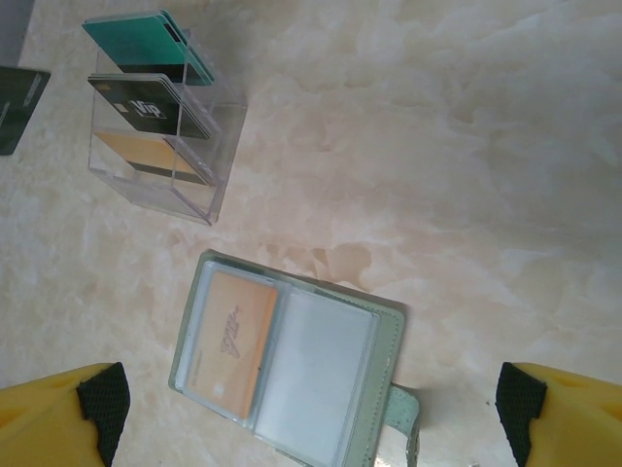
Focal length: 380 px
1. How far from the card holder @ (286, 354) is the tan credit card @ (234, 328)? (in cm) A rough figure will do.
Estimated: 4 cm.
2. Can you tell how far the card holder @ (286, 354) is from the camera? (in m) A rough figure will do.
0.24 m from the camera.
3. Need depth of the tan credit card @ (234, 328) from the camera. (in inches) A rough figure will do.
The tan credit card @ (234, 328) sits about 10 in away.
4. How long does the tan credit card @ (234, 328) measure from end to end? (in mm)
I'd guess 85 mm.
